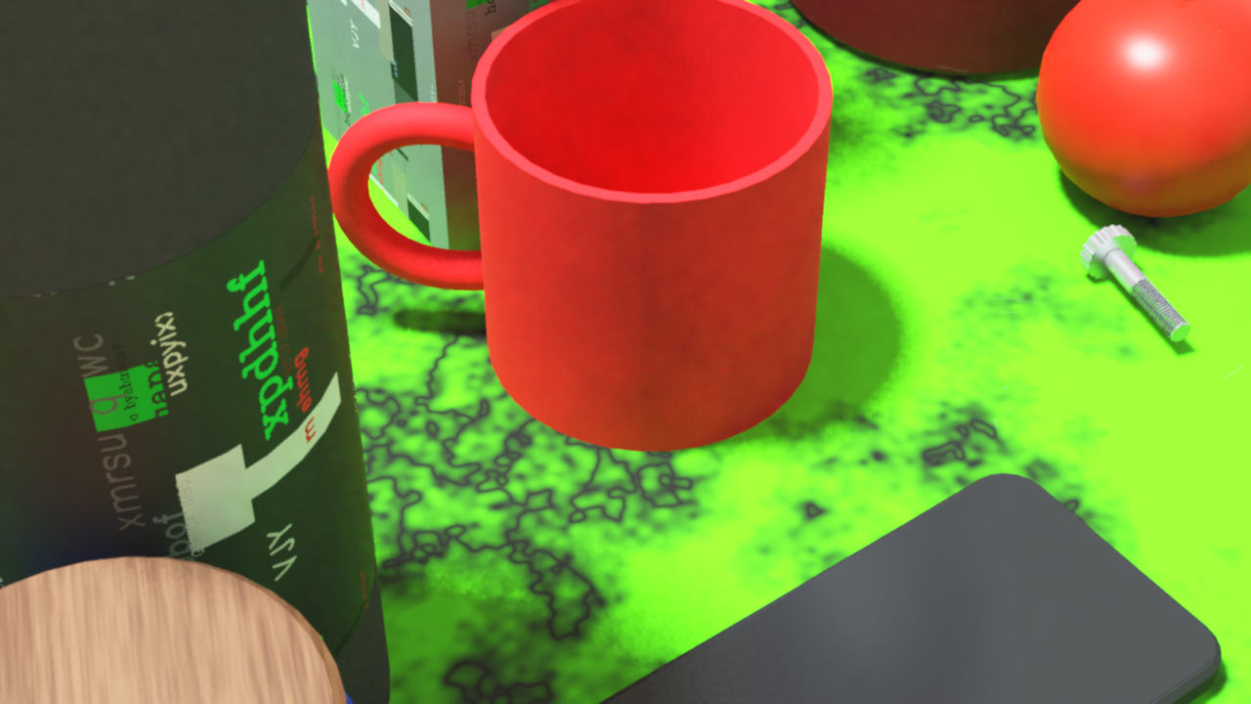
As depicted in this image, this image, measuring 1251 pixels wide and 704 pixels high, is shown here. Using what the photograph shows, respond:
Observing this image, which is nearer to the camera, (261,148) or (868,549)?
(261,148)

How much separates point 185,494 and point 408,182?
0.215 meters

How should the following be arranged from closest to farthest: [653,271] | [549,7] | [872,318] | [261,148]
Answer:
[261,148] → [653,271] → [549,7] → [872,318]

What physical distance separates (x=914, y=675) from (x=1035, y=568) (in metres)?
0.042

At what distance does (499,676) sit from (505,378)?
0.286 feet

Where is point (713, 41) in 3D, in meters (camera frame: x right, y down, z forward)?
(0.021, -0.075, 0.526)

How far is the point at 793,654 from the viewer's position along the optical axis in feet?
1.514

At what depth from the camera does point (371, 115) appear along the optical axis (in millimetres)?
504

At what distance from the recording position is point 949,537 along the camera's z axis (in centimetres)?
48.5

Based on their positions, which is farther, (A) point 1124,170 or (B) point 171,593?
(A) point 1124,170

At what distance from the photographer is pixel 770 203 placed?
0.475 metres

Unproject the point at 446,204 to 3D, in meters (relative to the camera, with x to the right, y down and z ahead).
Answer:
(-0.045, -0.037, 0.550)

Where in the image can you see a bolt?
(1118,263)

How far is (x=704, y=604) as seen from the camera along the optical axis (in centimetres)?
48.2

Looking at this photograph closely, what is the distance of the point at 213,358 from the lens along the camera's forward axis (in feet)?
1.144

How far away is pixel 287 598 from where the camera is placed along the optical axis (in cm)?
39.6

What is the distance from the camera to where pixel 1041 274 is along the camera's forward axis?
56.1 centimetres

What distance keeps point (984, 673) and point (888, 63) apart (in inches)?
8.96
